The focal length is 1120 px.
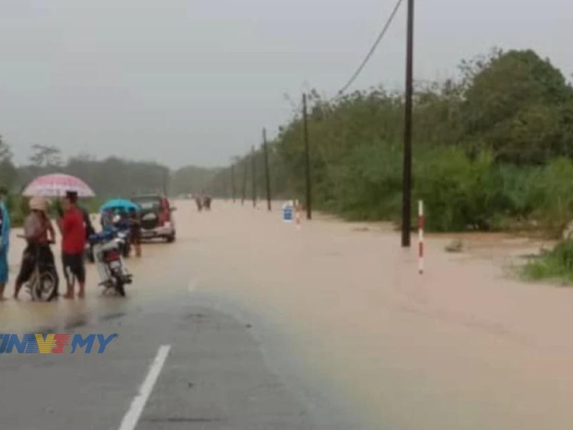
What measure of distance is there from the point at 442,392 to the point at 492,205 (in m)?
32.5

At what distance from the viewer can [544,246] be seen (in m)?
31.2

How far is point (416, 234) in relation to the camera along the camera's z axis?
134ft

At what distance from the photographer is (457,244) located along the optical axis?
31898 millimetres

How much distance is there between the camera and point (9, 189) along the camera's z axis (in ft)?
189

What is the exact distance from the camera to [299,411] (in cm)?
873

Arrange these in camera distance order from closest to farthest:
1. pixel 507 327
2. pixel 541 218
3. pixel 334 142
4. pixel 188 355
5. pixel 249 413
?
pixel 249 413
pixel 188 355
pixel 507 327
pixel 541 218
pixel 334 142

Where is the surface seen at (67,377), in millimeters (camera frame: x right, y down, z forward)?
(-2044, 1515, 10440)

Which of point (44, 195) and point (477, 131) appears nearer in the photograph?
point (44, 195)

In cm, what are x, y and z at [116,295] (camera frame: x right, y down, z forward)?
(-281, 134, 1848)

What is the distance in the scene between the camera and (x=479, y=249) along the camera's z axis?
31427mm

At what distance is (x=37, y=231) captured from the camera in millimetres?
17253

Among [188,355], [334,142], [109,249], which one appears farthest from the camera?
[334,142]

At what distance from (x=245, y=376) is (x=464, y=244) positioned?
24.5m

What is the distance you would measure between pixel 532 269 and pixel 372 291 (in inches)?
156

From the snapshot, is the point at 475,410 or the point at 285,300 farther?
the point at 285,300

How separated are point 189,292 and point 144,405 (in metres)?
10.6

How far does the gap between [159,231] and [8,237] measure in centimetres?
1945

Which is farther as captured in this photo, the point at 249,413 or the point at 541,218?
the point at 541,218

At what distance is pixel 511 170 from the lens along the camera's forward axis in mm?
41803

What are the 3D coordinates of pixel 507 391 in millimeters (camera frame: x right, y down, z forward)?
(1925, 1534, 9694)

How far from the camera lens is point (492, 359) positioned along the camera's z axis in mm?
11638

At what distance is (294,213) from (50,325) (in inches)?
1779
